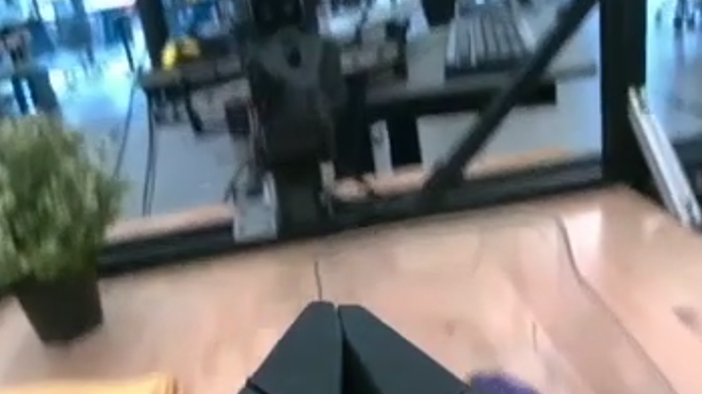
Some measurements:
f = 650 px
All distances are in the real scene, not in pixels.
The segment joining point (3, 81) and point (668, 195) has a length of 444.9 cm.
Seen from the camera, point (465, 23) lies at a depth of 134.8 cm.
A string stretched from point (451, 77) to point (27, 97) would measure 398.0 cm.
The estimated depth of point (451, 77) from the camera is 104.6 cm.
